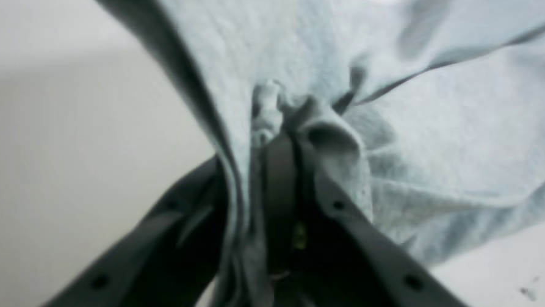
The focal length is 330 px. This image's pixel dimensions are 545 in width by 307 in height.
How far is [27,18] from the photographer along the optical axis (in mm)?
185

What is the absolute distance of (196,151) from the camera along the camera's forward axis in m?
0.19

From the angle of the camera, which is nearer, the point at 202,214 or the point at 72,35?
the point at 202,214

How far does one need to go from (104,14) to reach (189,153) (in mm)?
94

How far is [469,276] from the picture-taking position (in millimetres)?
242

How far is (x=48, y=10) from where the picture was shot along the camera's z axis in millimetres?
187

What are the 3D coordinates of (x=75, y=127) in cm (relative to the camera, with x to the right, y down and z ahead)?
(-11.0, -1.4, 18.2)

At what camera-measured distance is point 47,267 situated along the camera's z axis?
171 mm

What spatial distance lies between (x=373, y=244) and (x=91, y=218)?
162mm

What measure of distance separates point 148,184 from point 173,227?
116 millimetres

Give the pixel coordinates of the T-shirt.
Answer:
[474,121]

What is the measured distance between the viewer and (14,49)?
18.2cm

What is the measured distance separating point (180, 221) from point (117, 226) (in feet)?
0.39

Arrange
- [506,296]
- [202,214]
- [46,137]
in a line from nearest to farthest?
[202,214]
[46,137]
[506,296]

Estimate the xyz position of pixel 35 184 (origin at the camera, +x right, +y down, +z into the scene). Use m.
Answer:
(-0.129, 0.017, 0.175)

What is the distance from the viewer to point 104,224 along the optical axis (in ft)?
0.58

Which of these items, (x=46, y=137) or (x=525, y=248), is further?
(x=525, y=248)

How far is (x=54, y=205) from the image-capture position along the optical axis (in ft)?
0.57
